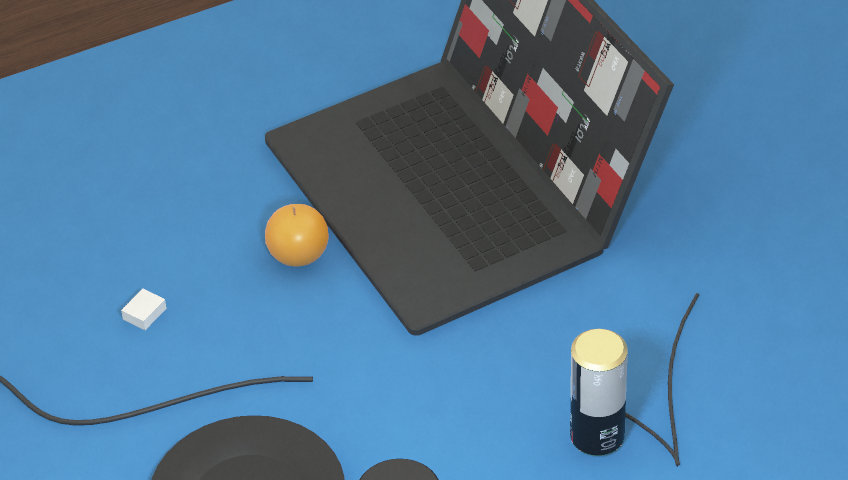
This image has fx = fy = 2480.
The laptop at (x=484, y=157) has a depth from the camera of 2.69 m.
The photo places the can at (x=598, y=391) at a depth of 2.33 m.
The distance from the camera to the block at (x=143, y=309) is 2.54 m.
